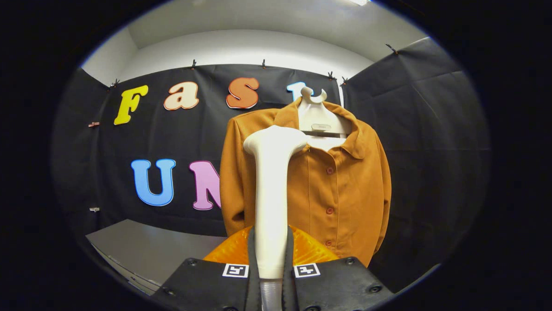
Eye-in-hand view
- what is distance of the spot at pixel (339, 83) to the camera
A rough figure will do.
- ~119 cm
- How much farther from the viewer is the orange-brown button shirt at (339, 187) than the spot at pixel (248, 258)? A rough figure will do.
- ~24 cm
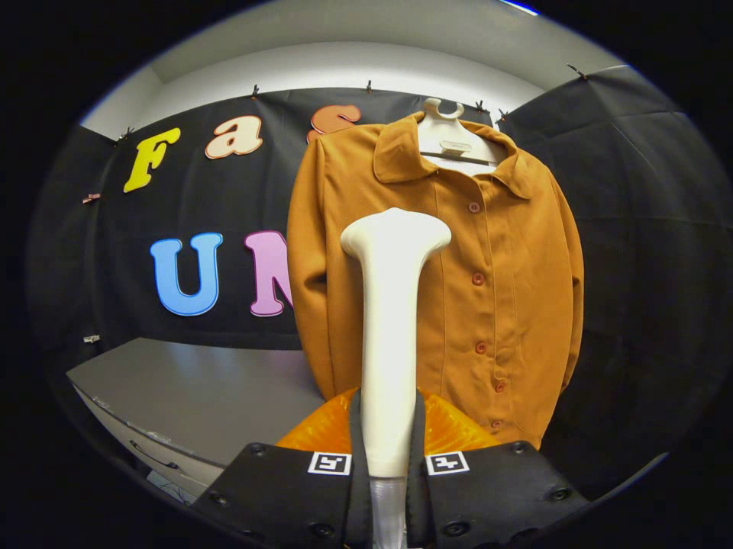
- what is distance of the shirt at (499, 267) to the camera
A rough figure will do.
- ~30 cm
